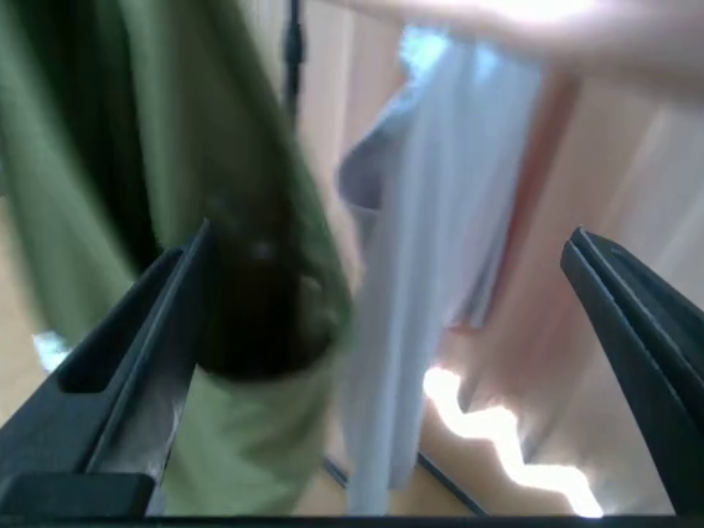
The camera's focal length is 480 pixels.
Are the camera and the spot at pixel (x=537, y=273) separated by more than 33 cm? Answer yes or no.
Yes.

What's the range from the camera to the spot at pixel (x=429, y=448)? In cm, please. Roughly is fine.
104 cm.

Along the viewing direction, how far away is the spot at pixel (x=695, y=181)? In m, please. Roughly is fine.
0.54 m.

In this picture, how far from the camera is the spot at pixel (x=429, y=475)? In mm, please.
999 mm.

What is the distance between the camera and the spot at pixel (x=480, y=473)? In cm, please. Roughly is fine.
100 cm.

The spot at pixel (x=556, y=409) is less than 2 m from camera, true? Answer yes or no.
Yes.

